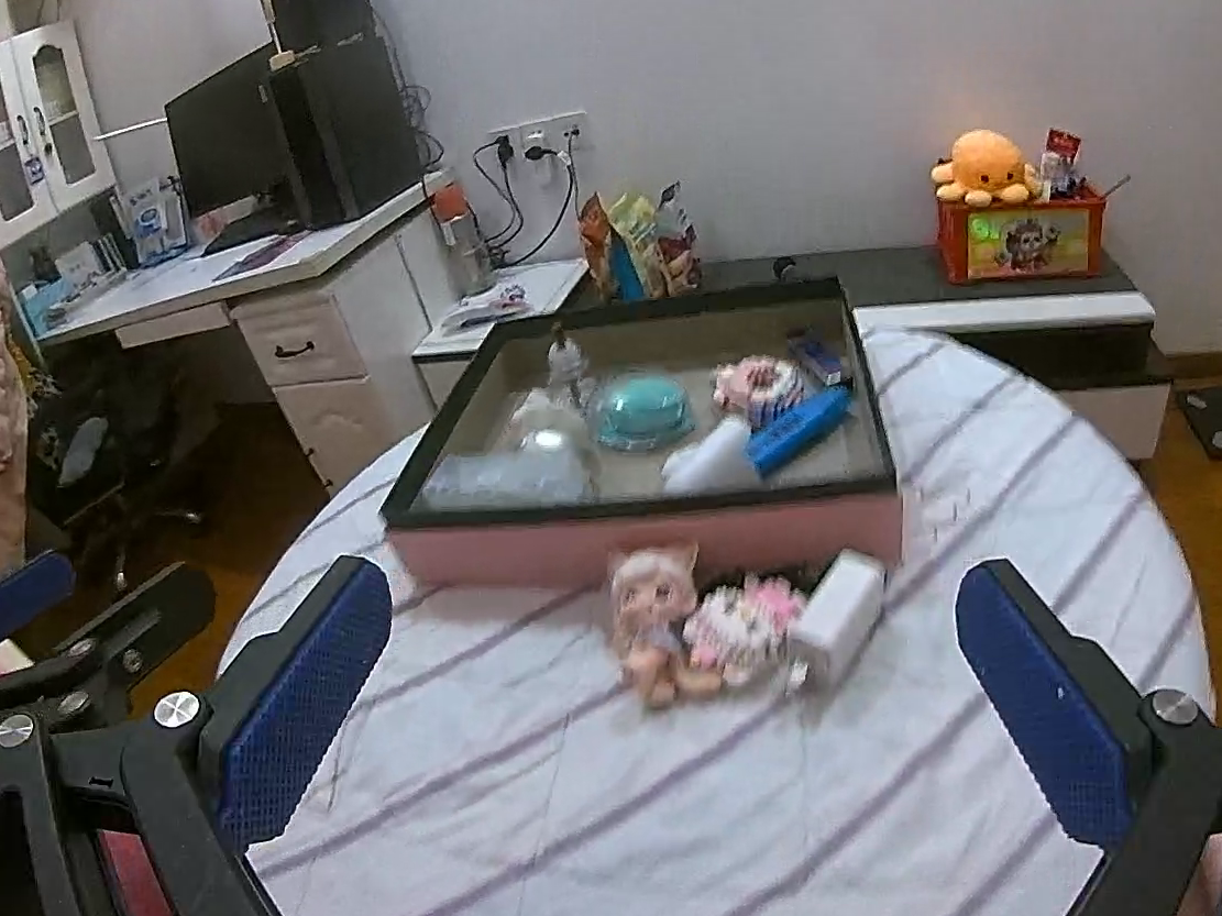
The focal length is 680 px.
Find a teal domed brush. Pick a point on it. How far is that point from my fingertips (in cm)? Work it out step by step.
Where the fingertips would meet: pixel (674, 561), depth ≈ 12.9 cm
Teal domed brush: pixel (645, 415), depth ≈ 44.1 cm
Ahead = object depth − fingertip depth = 44.1 − 12.9 = 31.2 cm
Right of the fingertips ≈ -1.7 cm
Down from the fingertips ≈ -1.0 cm
Distance = √(ahead² + right² + down²) = √(31.2² + (-1.7)² + (-1.0)²) = 31.3 cm
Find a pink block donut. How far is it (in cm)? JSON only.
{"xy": [757, 385], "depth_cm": 44.7}
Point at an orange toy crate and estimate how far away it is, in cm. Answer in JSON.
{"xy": [1019, 242], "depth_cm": 114.9}
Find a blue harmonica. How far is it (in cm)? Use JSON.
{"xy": [817, 357], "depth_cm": 47.5}
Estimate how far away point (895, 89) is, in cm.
125.1
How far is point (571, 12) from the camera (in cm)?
129.4
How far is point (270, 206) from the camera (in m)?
1.62
